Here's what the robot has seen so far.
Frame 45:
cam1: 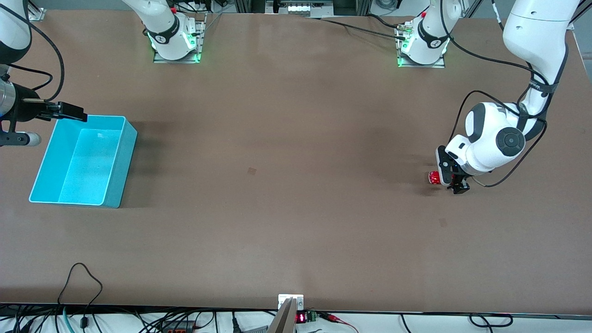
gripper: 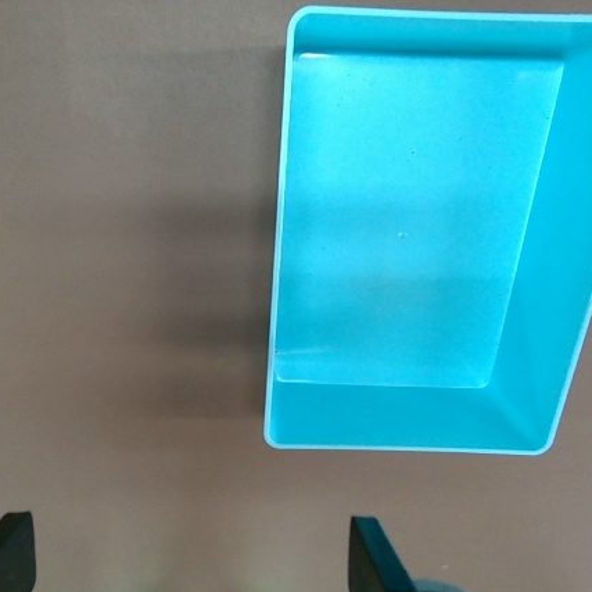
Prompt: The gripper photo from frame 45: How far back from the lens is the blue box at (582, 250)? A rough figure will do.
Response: From where the picture was taken, the blue box at (582, 250) is about 404 millimeters away.

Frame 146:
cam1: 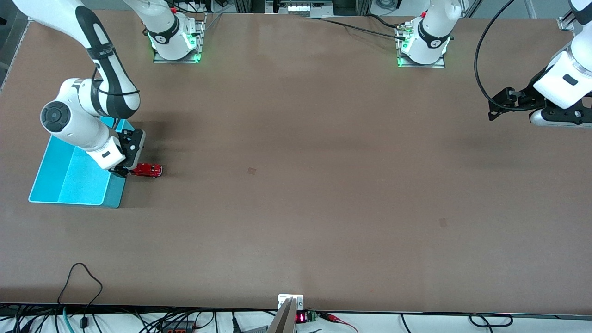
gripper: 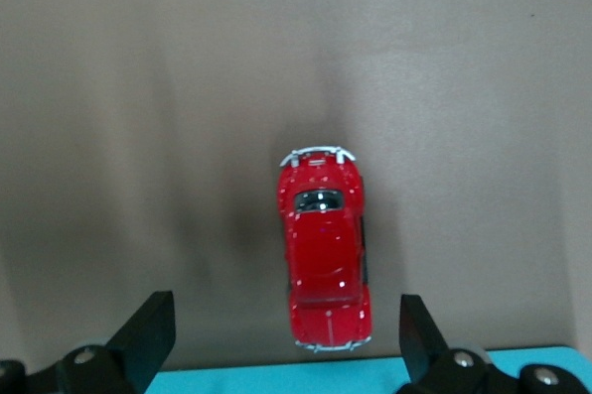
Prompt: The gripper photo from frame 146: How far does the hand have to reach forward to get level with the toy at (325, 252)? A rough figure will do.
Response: The gripper's remaining advance to be level with the toy at (325, 252) is 27 millimeters.

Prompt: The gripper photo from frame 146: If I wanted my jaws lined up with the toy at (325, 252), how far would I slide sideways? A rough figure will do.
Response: Centering the tool tip on the toy at (325, 252) calls for a sideways translation of 15 millimeters to the right.

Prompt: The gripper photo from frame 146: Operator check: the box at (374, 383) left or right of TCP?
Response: Relative to the end effector, the box at (374, 383) falls on the right.

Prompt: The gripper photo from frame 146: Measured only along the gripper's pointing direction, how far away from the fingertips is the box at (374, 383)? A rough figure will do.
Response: Depth-wise, along the approach, the box at (374, 383) lies in front of the fingers by 35 millimeters.

